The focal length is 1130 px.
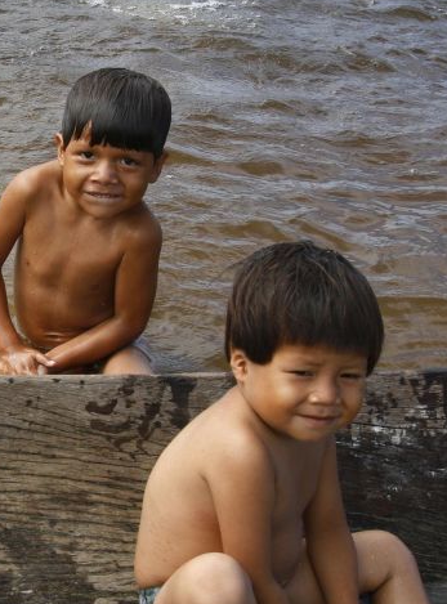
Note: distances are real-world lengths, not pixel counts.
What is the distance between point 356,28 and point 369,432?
5576 mm

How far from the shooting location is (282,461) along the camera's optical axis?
6.99 feet

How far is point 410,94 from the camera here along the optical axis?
22.2ft

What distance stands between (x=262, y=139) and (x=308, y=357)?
4.09 m

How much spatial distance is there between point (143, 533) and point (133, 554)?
0.24 metres

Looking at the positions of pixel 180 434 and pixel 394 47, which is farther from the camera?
pixel 394 47

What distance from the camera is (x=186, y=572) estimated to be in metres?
2.02

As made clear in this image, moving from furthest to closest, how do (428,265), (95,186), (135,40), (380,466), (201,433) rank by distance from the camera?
(135,40) > (428,265) > (95,186) > (380,466) > (201,433)

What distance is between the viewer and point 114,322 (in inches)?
138

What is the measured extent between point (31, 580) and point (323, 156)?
385 cm

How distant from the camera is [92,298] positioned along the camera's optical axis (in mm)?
3493

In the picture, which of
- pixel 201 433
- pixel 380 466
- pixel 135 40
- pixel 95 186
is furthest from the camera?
pixel 135 40

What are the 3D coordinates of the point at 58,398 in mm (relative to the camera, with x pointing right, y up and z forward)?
(-367, -215, 2512)

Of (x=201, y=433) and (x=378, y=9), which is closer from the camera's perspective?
(x=201, y=433)

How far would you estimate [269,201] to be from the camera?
5.32 metres

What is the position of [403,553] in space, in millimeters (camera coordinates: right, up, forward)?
(372, -518, 2342)

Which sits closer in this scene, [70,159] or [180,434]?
[180,434]

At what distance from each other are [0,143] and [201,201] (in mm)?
1119

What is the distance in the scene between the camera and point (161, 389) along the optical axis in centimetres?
257

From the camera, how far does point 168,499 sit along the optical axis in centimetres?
216

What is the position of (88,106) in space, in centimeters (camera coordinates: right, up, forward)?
(-36, 52, 302)

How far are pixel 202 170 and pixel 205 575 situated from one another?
3.77 meters

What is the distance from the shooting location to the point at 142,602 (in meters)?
2.27
